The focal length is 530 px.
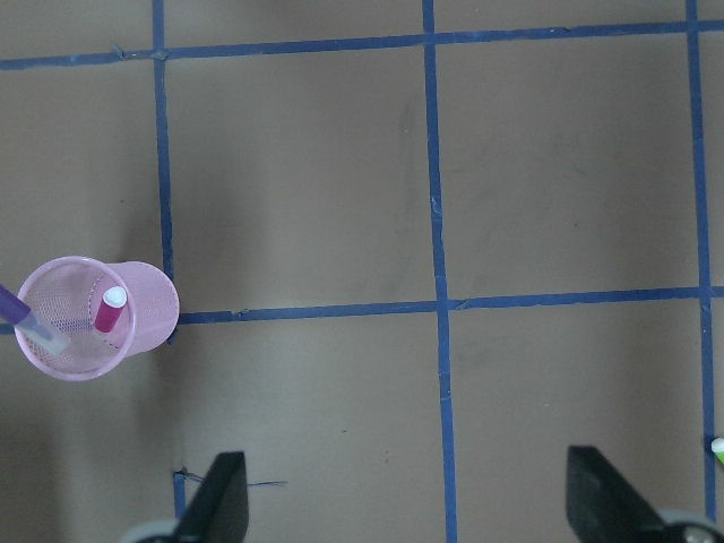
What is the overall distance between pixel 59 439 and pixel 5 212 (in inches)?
8.40

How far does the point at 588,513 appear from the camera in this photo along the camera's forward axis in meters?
0.131

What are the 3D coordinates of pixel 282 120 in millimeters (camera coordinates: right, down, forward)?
(-74, -136, 474)

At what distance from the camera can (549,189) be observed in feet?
1.553

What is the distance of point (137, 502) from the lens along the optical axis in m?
0.481

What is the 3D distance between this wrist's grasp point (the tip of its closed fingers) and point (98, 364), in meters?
0.314

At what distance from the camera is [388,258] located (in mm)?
476

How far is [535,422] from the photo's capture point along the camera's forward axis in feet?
1.567

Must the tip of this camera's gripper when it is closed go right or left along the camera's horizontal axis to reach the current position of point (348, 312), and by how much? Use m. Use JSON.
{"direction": "left", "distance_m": 0.026}

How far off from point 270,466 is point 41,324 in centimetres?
22.8

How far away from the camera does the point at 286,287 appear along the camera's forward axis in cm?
47.7

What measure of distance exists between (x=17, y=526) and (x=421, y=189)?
484 millimetres

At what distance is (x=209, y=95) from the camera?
1.553ft

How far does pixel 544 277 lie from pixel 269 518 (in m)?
0.333

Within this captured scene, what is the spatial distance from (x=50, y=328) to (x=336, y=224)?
0.792 ft

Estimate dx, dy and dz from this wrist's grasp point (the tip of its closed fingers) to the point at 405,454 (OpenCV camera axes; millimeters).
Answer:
(26, 109, 319)

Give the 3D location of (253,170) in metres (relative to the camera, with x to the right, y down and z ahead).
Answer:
(-0.100, -0.091, 0.475)

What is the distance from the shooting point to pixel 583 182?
47.3 centimetres

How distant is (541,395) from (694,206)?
0.718 ft

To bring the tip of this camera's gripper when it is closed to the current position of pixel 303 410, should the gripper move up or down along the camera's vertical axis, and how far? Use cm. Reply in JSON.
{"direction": "down", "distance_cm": 6.8}

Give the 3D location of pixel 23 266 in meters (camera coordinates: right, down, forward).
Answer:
(-0.310, -0.005, 0.477)

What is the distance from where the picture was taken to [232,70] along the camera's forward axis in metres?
0.473
